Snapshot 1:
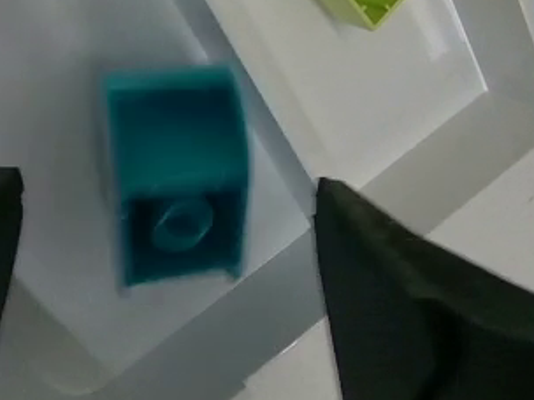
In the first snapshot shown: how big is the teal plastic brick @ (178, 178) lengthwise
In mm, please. Physically, the teal plastic brick @ (178, 178) is about 54 millimetres in length.
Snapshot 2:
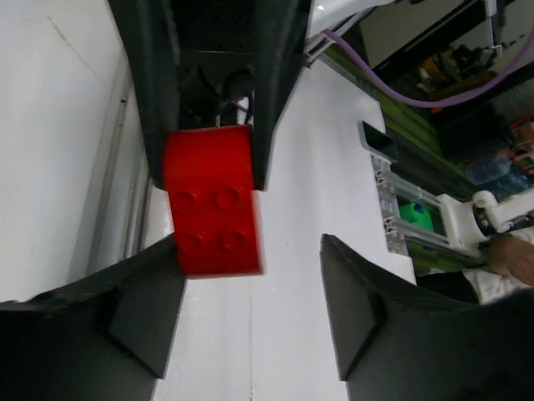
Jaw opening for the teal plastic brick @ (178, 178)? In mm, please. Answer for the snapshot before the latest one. Edge to edge, the teal plastic brick @ (178, 178) spans 32 millimetres.
